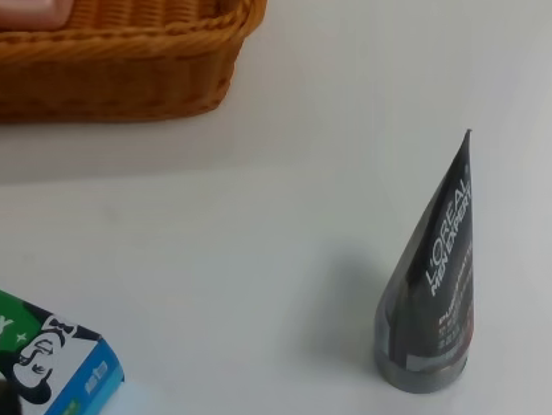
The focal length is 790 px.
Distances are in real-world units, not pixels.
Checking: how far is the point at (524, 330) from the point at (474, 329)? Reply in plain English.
Between the point at (524, 330) and the point at (474, 329), the distance is 2.6 centimeters.

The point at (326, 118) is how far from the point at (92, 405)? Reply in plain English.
The distance of the point at (92, 405) from the point at (326, 118) is about 23.2 centimeters.

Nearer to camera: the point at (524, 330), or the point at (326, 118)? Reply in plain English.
Comparing the point at (524, 330) with the point at (326, 118), the nearer to the camera is the point at (524, 330).

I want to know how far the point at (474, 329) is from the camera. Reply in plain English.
The camera sees the point at (474, 329) at a depth of 41.0 centimeters.

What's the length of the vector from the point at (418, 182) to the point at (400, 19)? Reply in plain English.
The distance separating the point at (418, 182) and the point at (400, 19) is roughly 15.2 centimeters.

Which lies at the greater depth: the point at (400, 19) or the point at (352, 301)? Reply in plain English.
Of the point at (400, 19) and the point at (352, 301), the more distant from the viewpoint is the point at (400, 19).

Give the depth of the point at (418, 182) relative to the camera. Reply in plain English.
The camera is separated from the point at (418, 182) by 47.6 centimeters.

